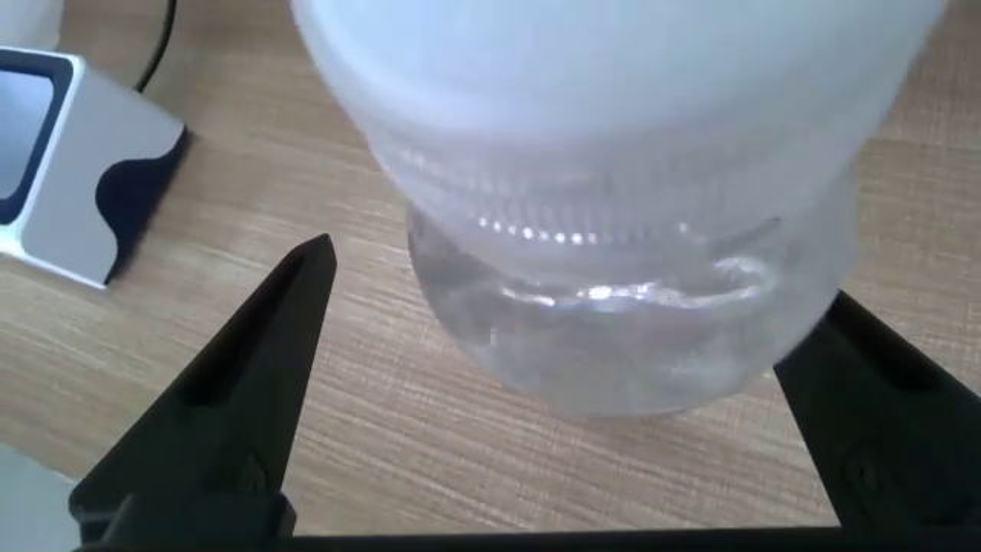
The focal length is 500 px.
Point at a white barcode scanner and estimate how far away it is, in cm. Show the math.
Location: (62, 183)
Edges: (30, 264), (101, 73)
Size in pixels = √((101 - 30)² + (264 - 73)²) = 204 px
Real size ≈ 10.3 cm
Depth = focal length · real size / size in pixels = 500 · 10.3 / 204 = 25.2 cm
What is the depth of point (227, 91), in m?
0.307
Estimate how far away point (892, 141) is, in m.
0.200
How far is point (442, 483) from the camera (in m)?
0.196
